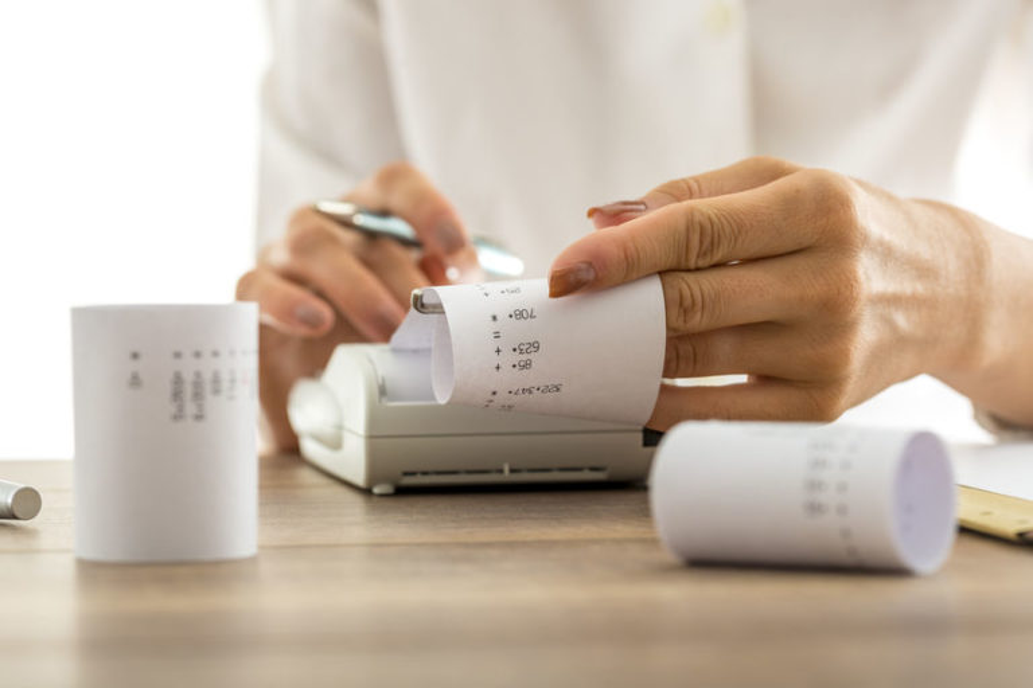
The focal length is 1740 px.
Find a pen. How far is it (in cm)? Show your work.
Position in the image: (409, 238)
Endpoints: (312, 206), (522, 268)
Span in pixels = √((522 - 312)² + (268 - 206)²) = 219 px
Actual span ≈ 7.3 cm
Depth = focal length · actual span / span in pixels = 1740 · 7.3 / 219 = 58.0 cm
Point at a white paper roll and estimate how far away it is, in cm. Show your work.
Position in the image: (803, 495)
Endpoints: (650, 487), (954, 505)
Span in pixels = √((954 - 650)² + (505 - 487)²) = 305 px
Actual span ≈ 5.9 cm
Depth = focal length · actual span / span in pixels = 1740 · 5.9 / 305 = 33.7 cm
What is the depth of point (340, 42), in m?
0.714
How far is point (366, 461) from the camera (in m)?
0.449
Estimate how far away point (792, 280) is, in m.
0.430
